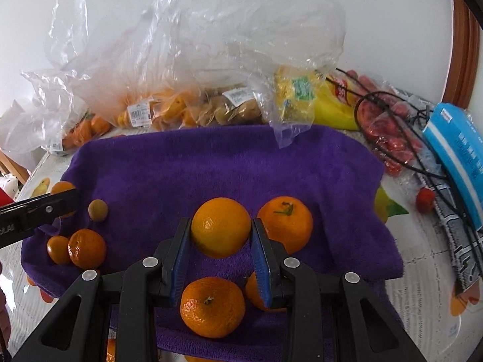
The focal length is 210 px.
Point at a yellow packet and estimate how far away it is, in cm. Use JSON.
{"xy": [297, 95], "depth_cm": 22.5}
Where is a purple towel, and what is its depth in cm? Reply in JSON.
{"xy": [217, 165], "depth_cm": 22.7}
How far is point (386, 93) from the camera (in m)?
0.207
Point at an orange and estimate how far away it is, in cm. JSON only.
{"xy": [220, 226], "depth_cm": 10.2}
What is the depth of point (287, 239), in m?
0.128
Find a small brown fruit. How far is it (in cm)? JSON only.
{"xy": [98, 210], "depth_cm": 18.9}
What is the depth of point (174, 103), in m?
0.275
